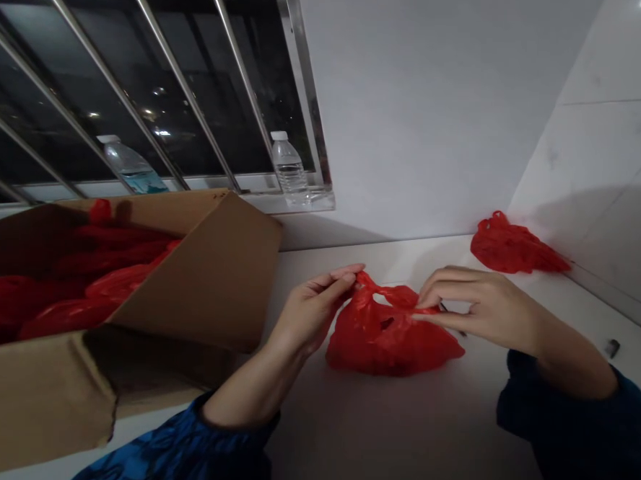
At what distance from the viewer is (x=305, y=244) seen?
0.676 meters

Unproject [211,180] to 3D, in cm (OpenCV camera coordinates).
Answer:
(-32.4, -24.9, 81.8)

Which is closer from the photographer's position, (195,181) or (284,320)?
(284,320)

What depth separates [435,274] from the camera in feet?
0.677

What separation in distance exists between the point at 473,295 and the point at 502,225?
1.966 ft

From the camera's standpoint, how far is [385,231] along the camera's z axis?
62.1cm

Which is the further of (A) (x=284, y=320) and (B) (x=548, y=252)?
(B) (x=548, y=252)

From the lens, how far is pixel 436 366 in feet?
1.025

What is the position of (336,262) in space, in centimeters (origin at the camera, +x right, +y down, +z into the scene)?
(4.9, 8.6, 67.0)

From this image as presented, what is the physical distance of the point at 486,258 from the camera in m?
0.509

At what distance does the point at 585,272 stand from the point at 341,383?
23.30 inches

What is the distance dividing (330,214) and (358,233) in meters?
0.102

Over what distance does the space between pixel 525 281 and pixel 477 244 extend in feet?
0.573

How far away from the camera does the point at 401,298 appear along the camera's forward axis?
0.787ft

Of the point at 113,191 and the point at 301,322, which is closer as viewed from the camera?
the point at 301,322

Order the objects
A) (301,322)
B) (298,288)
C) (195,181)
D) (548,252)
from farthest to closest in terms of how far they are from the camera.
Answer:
(195,181) → (548,252) → (298,288) → (301,322)

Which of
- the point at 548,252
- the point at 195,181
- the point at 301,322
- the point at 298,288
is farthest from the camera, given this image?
the point at 195,181

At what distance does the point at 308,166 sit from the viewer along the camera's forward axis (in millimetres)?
765

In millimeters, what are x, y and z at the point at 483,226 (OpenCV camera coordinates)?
(500, -56, 606)

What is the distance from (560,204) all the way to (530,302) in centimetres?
49.9

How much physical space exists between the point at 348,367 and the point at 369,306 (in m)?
0.156

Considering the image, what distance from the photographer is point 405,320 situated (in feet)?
0.776

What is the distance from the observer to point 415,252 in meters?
0.620
